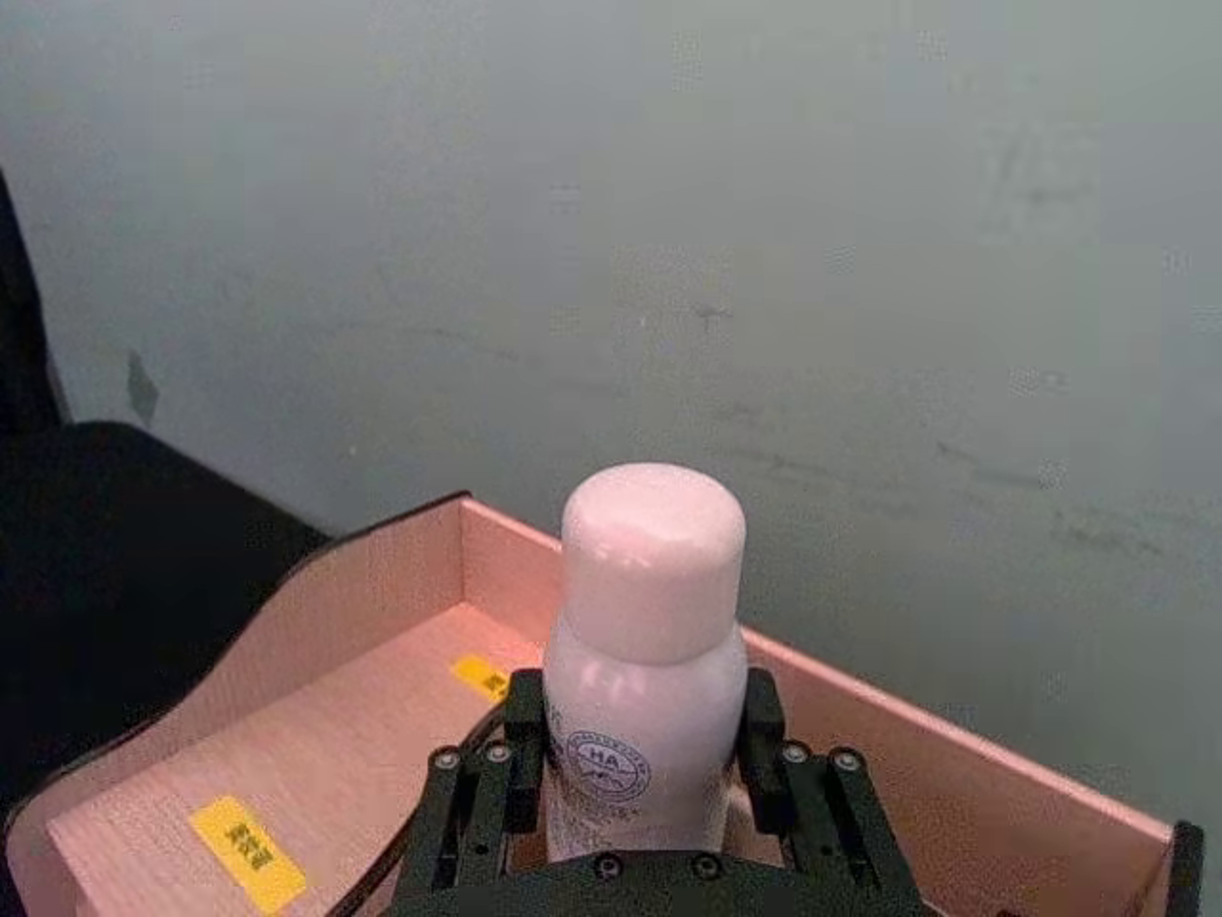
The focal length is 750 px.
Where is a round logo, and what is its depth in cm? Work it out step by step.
Position in the image: (608, 768)
Edges: (568, 748), (644, 787)
Size in pixels = sqrt((644 - 568)**2 + (787 - 748)**2) = 85 px
Physical size ~ 1.6 cm
Depth = focal length * physical size / size in pixels = 750 * 1.6 / 85 = 14.1 cm
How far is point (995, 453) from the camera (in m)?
0.272
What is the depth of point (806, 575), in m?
0.336
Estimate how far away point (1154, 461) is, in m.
0.244
